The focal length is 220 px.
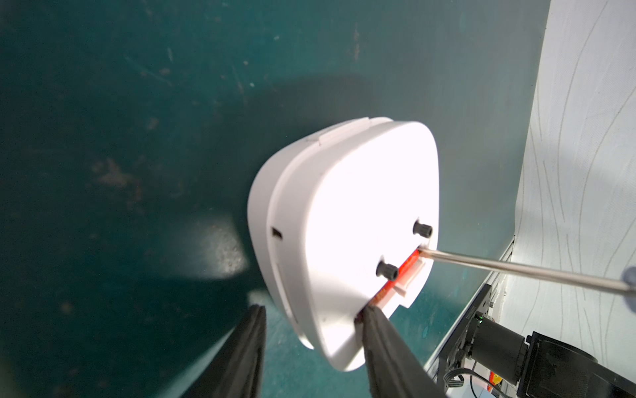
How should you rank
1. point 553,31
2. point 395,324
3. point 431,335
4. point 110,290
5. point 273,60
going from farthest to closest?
1. point 553,31
2. point 431,335
3. point 395,324
4. point 273,60
5. point 110,290

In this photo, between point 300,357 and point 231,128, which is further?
point 300,357

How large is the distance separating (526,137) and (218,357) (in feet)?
1.875

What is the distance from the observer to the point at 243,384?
0.215ft

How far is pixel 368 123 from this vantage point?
0.091 meters

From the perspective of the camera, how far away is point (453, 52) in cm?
18.3

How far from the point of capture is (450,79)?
187mm

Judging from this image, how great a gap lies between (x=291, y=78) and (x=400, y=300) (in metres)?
0.111

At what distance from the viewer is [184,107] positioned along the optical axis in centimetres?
7.0

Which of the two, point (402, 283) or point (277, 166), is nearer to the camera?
point (277, 166)

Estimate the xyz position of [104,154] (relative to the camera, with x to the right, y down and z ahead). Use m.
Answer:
(-0.057, -0.010, 0.060)

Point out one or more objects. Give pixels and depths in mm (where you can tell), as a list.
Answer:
- screwdriver (516, 270)
- alarm (344, 224): 72 mm

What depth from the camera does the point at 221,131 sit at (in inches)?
3.09

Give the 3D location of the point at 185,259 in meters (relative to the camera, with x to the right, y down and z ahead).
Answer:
(-0.046, 0.022, 0.078)

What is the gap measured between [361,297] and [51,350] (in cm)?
9.3

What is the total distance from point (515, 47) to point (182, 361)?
445mm

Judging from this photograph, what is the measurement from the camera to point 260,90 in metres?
0.085

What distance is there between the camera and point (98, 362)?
0.221 feet
